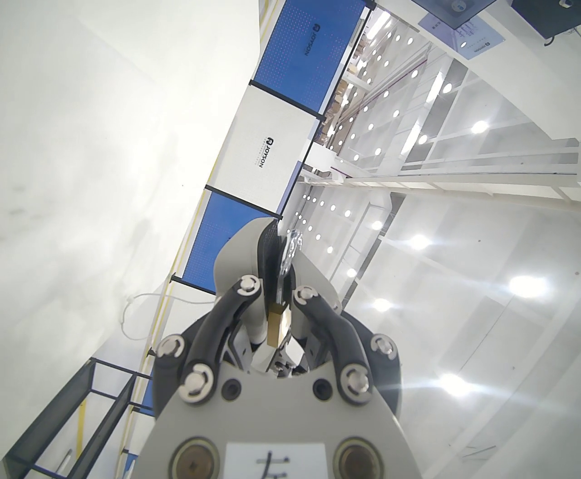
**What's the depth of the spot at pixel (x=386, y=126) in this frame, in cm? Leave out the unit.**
1181.9

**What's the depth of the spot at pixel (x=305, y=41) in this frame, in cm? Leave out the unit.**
246.7

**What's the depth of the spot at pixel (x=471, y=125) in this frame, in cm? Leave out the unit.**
759.3

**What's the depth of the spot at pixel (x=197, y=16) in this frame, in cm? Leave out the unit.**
18.9

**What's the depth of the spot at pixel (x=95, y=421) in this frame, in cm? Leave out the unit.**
250.5

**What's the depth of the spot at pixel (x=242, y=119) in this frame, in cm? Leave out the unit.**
276.0

